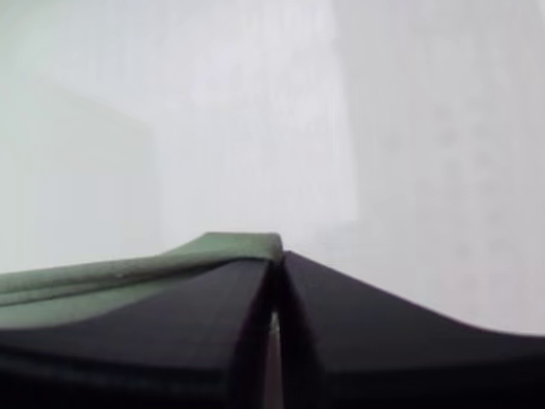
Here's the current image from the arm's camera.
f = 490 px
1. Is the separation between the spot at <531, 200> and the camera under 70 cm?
Yes
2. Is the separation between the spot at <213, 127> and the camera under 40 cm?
No
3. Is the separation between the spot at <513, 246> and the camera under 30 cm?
No
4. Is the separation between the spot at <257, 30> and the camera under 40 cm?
No
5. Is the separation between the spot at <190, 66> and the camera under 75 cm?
Yes
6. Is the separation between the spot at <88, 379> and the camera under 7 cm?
Yes
